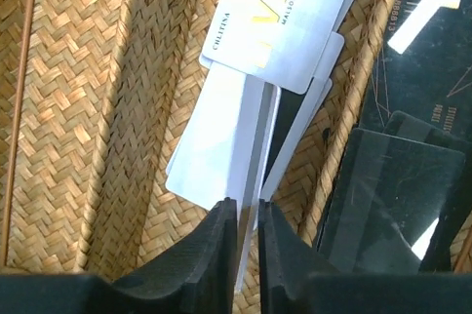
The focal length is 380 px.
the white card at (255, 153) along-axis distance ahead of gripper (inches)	1.6
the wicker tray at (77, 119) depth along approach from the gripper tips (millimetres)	70
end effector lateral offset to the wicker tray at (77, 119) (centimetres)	left: 9.6
